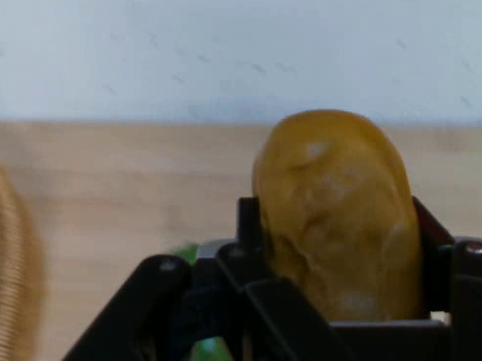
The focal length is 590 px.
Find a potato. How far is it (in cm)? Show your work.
Location: (337, 219)
Endpoints: (268, 237), (413, 202)
Size in pixels = sqrt((413 - 268)**2 + (237 - 202)**2) = 149 px
True size ~ 4.0 cm
Depth = focal length * true size / size in pixels = 590 * 4.0 / 149 = 15.8 cm
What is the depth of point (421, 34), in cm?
48.8
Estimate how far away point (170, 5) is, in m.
0.564
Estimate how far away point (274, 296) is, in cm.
10.9
